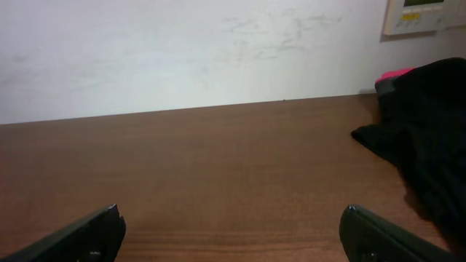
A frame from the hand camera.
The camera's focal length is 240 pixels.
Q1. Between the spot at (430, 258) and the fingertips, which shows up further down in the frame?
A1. the spot at (430, 258)

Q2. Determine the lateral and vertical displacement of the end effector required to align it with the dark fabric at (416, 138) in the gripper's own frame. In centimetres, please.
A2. 26.6 to the right, then 7.9 down

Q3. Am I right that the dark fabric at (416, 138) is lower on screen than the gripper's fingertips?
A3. no

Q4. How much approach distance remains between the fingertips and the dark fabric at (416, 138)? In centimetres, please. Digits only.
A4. 23.1

